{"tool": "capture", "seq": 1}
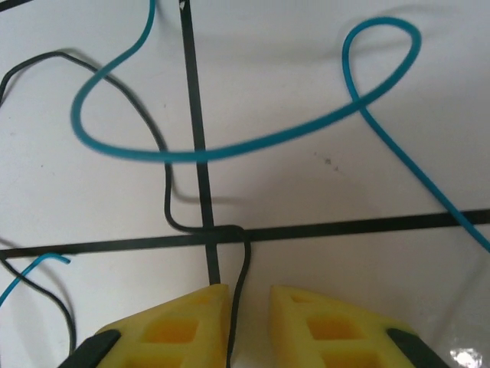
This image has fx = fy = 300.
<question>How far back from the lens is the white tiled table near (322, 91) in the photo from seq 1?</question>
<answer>8.8 centimetres</answer>
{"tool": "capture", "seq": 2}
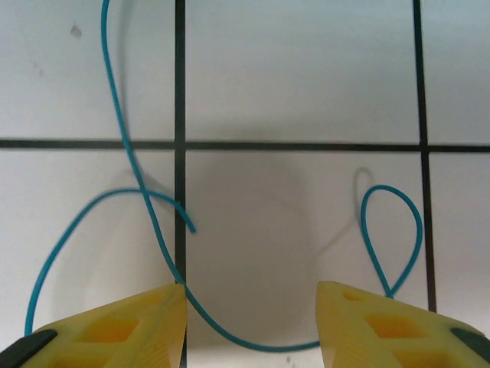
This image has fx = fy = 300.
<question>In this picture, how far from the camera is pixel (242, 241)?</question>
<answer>11.3 centimetres</answer>
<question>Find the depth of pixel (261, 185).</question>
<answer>11.5 centimetres</answer>
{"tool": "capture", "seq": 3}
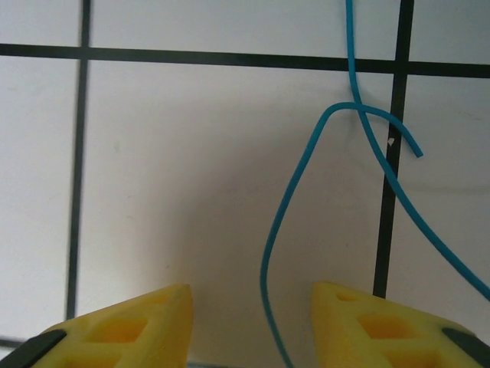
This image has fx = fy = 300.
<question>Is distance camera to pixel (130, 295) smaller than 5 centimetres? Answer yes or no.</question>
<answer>no</answer>
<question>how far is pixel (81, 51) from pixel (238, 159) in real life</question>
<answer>6.2 centimetres</answer>
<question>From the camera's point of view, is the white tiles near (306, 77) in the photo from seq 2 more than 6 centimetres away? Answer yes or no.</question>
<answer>yes</answer>
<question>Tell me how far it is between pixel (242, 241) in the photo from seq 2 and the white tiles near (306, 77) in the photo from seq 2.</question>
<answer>6.9 centimetres</answer>
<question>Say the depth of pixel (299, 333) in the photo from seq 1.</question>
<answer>6.2 centimetres</answer>
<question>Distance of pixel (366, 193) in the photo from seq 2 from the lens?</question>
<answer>12.1 centimetres</answer>
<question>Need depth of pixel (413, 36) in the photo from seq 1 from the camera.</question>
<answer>8.1 centimetres</answer>
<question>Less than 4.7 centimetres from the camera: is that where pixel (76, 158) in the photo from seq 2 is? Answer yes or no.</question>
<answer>no</answer>
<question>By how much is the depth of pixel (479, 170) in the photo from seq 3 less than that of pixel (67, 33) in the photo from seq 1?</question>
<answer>2.5 centimetres</answer>
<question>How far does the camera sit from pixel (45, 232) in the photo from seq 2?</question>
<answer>10.4 centimetres</answer>
